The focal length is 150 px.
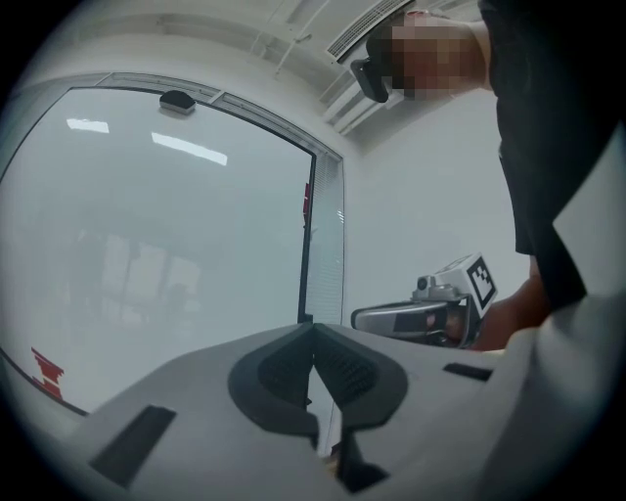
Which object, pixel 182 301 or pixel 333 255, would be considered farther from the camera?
pixel 333 255

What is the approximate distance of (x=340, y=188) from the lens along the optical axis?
3.481 feet

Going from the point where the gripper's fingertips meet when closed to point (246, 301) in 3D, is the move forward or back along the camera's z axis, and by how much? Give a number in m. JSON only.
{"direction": "forward", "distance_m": 0.198}

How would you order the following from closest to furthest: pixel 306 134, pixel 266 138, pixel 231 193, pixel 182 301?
pixel 182 301 < pixel 231 193 < pixel 266 138 < pixel 306 134

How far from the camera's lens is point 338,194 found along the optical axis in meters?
1.03

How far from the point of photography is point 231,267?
11.90 inches

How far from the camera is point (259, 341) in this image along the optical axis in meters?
0.07

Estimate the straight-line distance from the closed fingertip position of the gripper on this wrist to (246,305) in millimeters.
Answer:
261

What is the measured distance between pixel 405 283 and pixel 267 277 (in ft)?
2.70

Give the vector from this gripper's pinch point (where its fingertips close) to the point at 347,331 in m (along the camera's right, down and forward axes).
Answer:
(0.016, 0.003, -0.017)

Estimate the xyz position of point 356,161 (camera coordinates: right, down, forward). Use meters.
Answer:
(0.427, -0.860, 1.275)

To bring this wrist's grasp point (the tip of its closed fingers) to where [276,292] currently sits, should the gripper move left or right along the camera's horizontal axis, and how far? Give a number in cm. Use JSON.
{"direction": "left", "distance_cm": 9.8}

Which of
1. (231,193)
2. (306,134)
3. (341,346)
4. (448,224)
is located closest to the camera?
(341,346)

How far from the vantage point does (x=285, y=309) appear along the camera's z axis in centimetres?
35.7

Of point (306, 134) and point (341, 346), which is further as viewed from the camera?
point (306, 134)

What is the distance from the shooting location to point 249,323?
301mm

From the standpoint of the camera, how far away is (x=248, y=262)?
327 mm

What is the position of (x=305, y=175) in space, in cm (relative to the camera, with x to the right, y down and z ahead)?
(-2.4, -25.9, 47.7)

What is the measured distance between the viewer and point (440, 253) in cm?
67.4

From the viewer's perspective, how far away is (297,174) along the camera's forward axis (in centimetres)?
45.7

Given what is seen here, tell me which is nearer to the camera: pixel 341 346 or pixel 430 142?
pixel 341 346

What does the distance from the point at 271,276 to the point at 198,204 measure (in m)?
0.24

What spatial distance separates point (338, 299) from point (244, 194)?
739 mm

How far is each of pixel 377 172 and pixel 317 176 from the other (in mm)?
604

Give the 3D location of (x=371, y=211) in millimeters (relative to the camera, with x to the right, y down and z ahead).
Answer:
(473, -311, 1122)

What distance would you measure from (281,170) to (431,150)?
115.6 centimetres

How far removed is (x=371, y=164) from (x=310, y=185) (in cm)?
110.8
